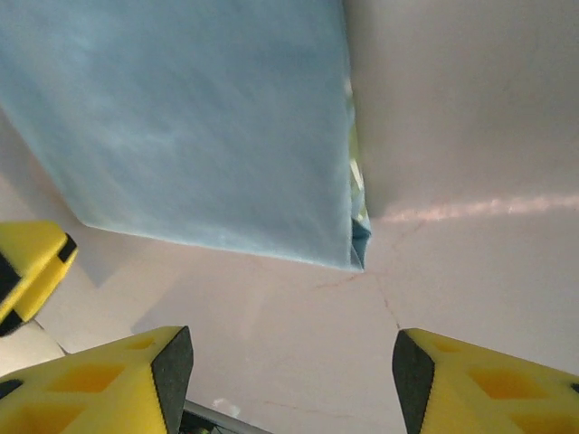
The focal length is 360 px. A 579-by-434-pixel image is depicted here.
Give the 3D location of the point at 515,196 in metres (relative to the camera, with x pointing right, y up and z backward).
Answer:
(0.072, 0.006, -0.112)

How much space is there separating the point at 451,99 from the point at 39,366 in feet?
0.397

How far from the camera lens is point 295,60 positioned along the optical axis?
0.108m

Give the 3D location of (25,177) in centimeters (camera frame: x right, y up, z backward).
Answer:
(-20.8, 3.1, -27.9)

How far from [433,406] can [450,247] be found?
76 mm

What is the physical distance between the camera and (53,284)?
0.257 m

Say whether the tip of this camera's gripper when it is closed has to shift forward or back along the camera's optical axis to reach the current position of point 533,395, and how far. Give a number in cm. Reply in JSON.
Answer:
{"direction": "back", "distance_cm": 3.2}

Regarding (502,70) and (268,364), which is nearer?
(502,70)

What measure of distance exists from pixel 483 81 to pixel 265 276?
0.468 ft

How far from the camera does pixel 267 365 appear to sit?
0.890 feet

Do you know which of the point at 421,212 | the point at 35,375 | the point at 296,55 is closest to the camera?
the point at 35,375

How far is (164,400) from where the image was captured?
7.7 cm

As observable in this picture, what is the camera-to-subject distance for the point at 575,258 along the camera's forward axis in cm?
11.4

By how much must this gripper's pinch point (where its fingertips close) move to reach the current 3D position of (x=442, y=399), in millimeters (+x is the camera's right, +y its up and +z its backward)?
(28, -1, 28)

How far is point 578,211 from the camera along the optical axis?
0.346ft

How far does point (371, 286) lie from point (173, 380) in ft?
0.349

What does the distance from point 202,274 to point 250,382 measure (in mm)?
132

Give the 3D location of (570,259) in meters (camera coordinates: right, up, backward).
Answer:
(0.092, -0.014, -0.115)

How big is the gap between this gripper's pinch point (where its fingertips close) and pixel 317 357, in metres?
0.147

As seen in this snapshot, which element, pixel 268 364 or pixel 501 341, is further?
pixel 268 364

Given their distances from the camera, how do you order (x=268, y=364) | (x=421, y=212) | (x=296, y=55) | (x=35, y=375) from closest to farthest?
1. (x=35, y=375)
2. (x=296, y=55)
3. (x=421, y=212)
4. (x=268, y=364)

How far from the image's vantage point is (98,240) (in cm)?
28.3

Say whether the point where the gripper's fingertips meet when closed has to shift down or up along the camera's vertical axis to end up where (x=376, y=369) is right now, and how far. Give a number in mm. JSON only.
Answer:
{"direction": "down", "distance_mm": 54}

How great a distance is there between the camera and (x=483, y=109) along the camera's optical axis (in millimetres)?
101

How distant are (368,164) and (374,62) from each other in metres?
0.035

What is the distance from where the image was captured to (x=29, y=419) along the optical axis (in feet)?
0.191

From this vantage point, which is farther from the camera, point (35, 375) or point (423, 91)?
point (423, 91)
